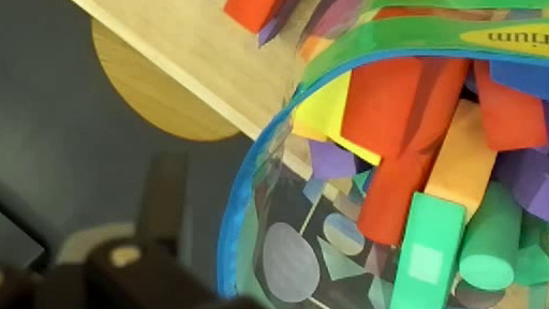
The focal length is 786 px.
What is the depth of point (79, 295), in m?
0.113
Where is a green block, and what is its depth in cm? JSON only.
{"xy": [428, 265], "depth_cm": 56.5}
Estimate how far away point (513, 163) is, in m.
0.560
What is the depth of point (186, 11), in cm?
78.6
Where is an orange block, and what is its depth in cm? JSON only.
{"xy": [461, 158], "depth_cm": 55.4}
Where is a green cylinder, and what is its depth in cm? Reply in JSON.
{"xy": [491, 238], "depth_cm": 55.5}
